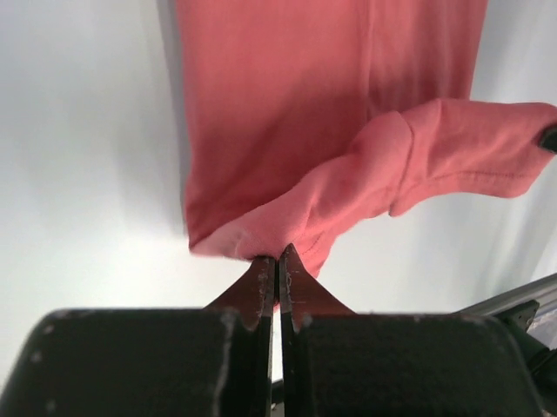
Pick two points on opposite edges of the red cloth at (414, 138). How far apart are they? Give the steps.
Actual size: about 22.2 cm
Opposite edges: (189, 138), (536, 138)
Size in the image = 536 - 189 = 347 px
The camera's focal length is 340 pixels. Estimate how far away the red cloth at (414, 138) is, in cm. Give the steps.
Distance = focal length * actual size / size in the image = 340 * 22.2 / 347 = 21.8 cm
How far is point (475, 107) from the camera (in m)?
0.213
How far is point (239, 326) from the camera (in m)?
0.038
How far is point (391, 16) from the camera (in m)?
0.220
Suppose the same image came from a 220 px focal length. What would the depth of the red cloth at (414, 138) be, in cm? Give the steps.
Distance = focal length * actual size / size in the image = 220 * 22.2 / 347 = 14.1 cm
